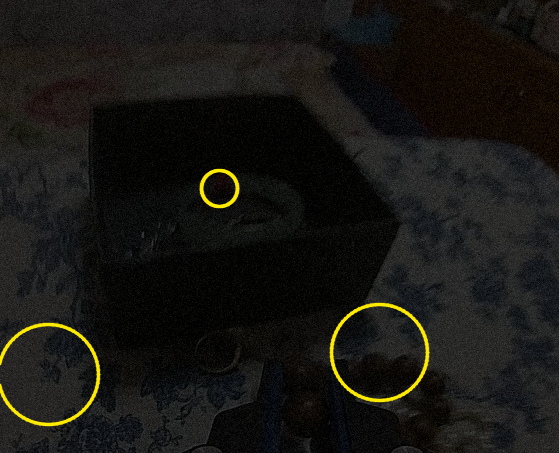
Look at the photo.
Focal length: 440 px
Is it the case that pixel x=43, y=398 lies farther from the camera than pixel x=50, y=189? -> no
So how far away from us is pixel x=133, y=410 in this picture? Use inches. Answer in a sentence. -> Judging by eye, pixel x=133, y=410 is 6.3 inches from the camera.
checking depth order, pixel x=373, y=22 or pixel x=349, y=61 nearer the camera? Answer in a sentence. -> Comparing pixel x=373, y=22 and pixel x=349, y=61, the smaller distance from the camera belongs to pixel x=349, y=61.
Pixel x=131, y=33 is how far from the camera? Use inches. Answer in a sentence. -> In camera coordinates, pixel x=131, y=33 has a depth of 71.1 inches.
